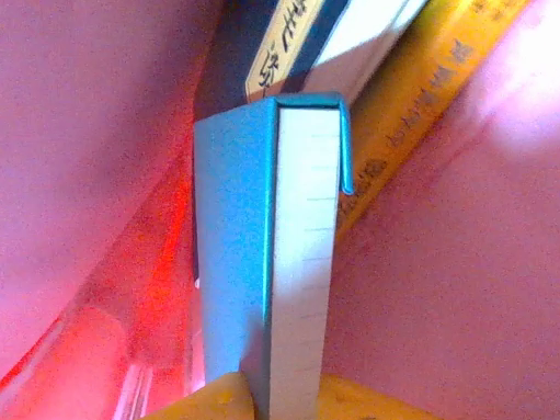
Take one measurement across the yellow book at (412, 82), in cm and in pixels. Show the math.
Actual span ~ 1.8 cm
Opposite edges: (385, 61), (446, 108)
Span in the image = sqrt((446 - 385)**2 + (108 - 61)**2) = 77 px
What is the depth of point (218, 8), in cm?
17.8
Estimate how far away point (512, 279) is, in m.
0.089
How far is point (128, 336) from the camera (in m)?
0.245
